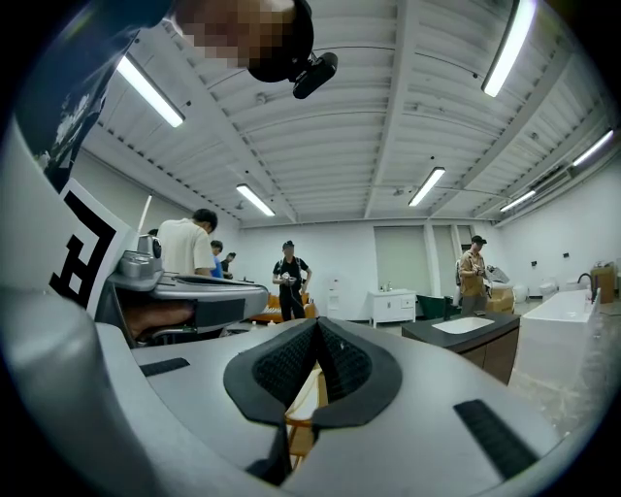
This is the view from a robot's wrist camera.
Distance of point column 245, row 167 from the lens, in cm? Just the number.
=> 212.4
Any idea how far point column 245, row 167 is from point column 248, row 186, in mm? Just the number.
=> 374
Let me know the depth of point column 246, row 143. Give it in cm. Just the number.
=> 165.5
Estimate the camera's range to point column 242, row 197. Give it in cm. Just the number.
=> 306.4
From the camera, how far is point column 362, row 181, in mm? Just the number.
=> 2516
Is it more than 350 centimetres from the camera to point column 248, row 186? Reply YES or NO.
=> NO
